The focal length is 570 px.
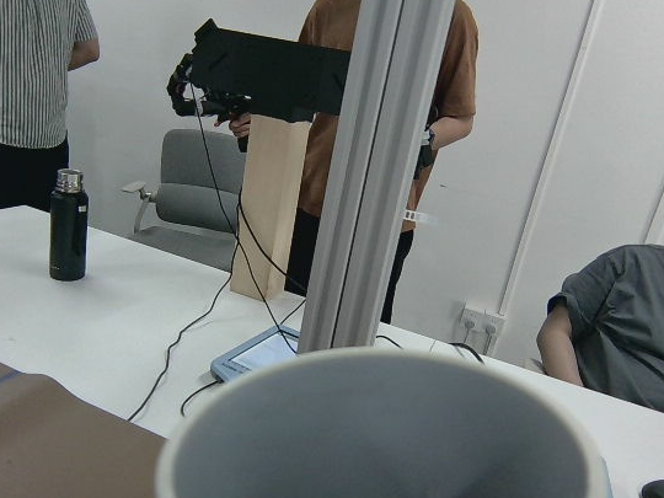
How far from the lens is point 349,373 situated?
0.527ft

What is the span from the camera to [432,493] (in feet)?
0.549

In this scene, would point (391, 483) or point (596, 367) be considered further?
point (596, 367)

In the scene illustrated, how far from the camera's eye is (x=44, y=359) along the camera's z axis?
0.897 meters

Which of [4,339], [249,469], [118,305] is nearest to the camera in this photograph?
[249,469]

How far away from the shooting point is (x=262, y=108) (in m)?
1.144

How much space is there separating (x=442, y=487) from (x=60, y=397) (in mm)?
605

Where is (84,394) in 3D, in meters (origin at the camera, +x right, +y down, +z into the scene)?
(-0.368, 0.216, 0.835)

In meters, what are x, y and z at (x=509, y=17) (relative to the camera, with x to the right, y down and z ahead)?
(0.646, -0.842, 2.093)

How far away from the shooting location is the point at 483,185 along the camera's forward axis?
227.5cm

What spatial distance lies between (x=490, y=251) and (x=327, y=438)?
226.6 cm

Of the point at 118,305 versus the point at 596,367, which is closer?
the point at 118,305

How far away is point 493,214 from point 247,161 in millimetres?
1373

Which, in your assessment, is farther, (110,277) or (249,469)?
(110,277)

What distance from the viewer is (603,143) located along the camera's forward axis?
2097 millimetres

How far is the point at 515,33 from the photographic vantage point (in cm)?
210.1

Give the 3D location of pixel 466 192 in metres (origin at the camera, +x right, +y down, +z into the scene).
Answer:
(0.542, -0.228, 2.305)

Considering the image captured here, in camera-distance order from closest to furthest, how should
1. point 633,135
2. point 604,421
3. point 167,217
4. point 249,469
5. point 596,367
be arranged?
point 249,469 < point 604,421 < point 596,367 < point 633,135 < point 167,217

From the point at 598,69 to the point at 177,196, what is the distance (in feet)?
5.669

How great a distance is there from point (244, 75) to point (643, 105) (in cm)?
155.9

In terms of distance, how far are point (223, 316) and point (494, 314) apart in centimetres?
152.3

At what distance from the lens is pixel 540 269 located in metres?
2.282

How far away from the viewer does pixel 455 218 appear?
2349 mm
